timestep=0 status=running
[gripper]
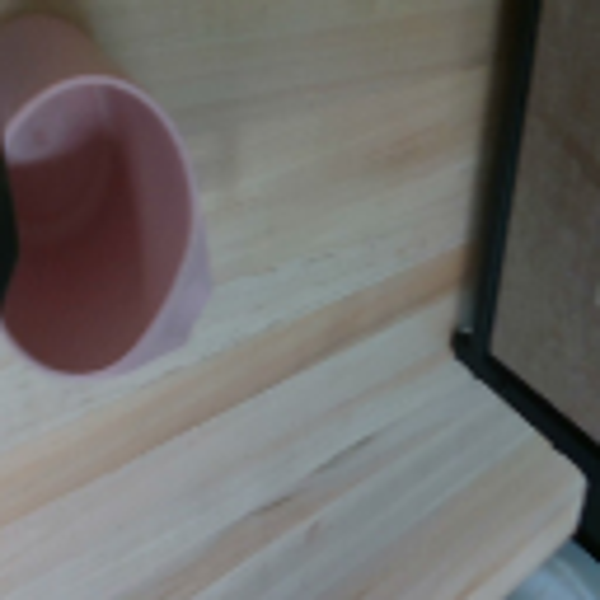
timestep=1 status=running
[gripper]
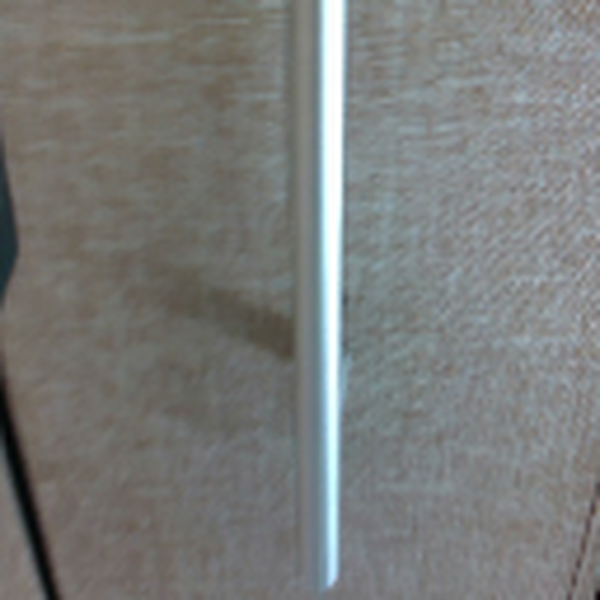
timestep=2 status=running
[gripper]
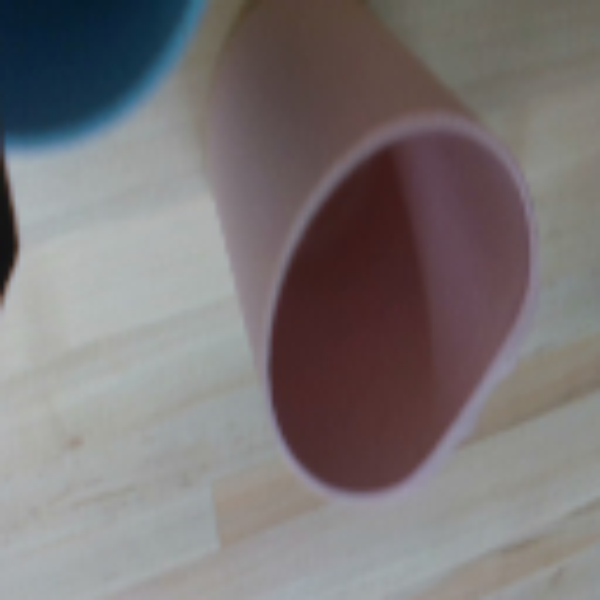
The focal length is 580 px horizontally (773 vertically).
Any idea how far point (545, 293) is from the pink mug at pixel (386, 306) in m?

Around 0.126 meters

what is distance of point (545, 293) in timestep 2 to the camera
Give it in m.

Around 0.299 meters

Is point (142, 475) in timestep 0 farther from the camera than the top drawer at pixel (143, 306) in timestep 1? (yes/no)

Yes

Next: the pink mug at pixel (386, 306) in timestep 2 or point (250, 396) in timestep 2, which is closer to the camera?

The pink mug at pixel (386, 306) in timestep 2

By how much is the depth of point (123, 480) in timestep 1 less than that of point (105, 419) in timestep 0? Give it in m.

0.145 meters

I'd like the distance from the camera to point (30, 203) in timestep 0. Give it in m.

Around 0.291 meters

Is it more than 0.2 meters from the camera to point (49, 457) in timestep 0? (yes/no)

Yes

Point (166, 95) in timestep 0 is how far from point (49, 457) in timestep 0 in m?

Around 0.164 meters

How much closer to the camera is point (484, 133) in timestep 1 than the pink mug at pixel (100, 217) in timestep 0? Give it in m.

0.142 meters

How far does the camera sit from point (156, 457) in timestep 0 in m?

Around 0.372 meters

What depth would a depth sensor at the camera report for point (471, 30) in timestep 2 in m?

Around 0.231 meters

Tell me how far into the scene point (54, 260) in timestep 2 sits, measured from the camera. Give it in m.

Around 0.216 meters

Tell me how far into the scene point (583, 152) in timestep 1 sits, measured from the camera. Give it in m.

Around 0.156 meters

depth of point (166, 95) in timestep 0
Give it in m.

Around 0.309 meters

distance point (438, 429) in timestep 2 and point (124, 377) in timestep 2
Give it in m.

Around 0.133 meters

